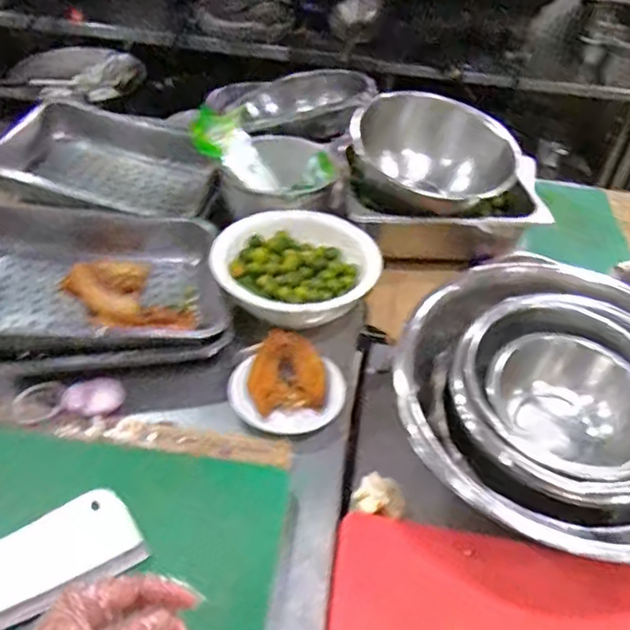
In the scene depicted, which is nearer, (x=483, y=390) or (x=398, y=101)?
(x=483, y=390)

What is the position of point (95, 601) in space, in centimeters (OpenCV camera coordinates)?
(-14.2, 18.6, 39.4)

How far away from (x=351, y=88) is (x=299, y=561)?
0.924 meters

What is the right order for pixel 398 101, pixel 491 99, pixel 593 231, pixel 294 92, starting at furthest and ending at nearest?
pixel 491 99, pixel 294 92, pixel 593 231, pixel 398 101

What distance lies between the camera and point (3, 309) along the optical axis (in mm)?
807

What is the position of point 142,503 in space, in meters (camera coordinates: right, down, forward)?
(-0.173, 0.190, 0.612)

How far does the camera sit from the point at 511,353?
0.693 meters

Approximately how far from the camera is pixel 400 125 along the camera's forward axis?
1.041 metres

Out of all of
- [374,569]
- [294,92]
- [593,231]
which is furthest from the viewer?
[294,92]

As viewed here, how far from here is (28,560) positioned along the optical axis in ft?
1.857

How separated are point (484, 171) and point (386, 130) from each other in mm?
180

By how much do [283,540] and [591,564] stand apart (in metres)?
0.312

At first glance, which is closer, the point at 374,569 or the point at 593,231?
the point at 374,569

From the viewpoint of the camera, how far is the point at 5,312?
2.633 ft

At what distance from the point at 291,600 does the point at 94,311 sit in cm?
47.0

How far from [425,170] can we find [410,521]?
642 mm

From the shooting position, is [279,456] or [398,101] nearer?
[279,456]

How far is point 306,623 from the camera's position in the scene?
0.562 metres

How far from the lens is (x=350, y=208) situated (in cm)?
101.8

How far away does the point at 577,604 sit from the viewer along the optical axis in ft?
1.932

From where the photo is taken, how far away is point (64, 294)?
0.854 meters

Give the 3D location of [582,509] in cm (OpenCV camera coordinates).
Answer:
(28.1, 20.4, 64.0)

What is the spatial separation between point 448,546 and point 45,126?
1.015 m
